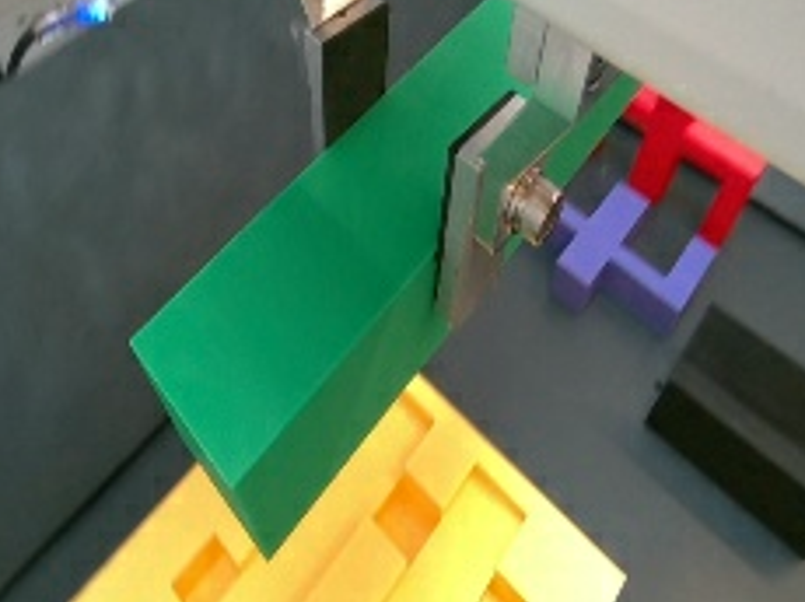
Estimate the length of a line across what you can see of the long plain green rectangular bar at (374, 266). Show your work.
Actual size ≈ 5.6 cm
Edge pixels: (295, 186), (443, 335)
Size in pixels = √((443 - 295)² + (335 - 186)²) = 210 px
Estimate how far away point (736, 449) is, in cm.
36.8
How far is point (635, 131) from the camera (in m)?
0.569
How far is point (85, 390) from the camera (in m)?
0.390
